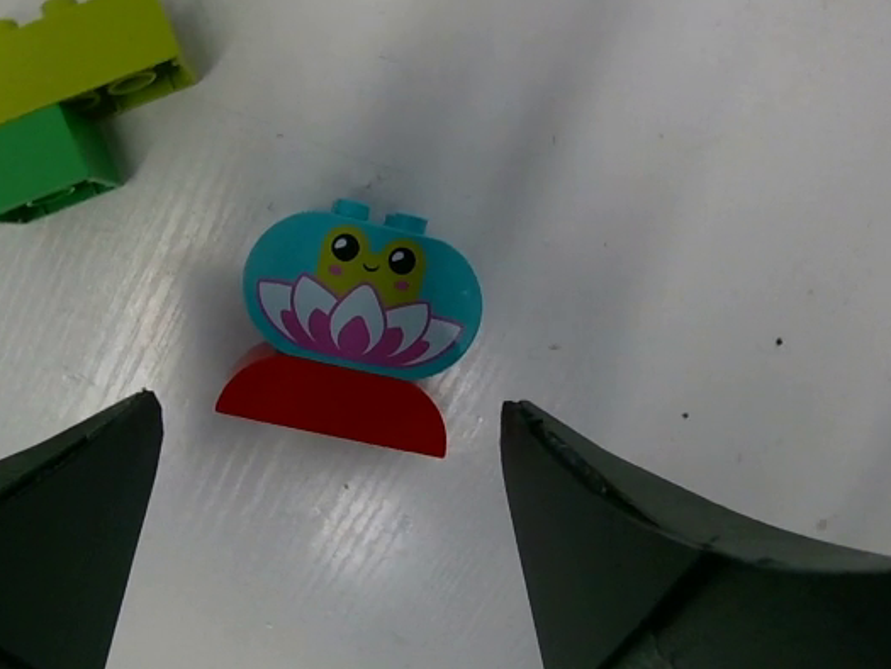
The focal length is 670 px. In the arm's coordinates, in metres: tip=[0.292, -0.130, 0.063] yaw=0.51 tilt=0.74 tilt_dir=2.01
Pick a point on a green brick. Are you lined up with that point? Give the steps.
Green brick: pixel (39, 163)
Spot straight below the gripper: (327, 387)
Offset right in the picture ≈ -0.070 m
Offset up in the picture ≈ 0.057 m
Picture right, in the arm's axes = (cos(yaw), sin(yaw)) = (cos(0.51), sin(0.51)) = (0.873, 0.488)
Picture up, in the arm's axes = (-sin(yaw), cos(yaw)) = (-0.488, 0.873)
Move = offset right × picture right + offset up × picture up = -0.070 × (0.873, 0.488) + 0.057 × (-0.488, 0.873) = (-0.089, 0.016) m
Goal = tip + move = (0.292, -0.130) + (-0.089, 0.016) = (0.203, -0.114) m
Distance to move = √((-0.089)² + 0.016²) = 0.090 m
Lined up (within 0.02 m)? 0.090 ≥ 0.02, so no
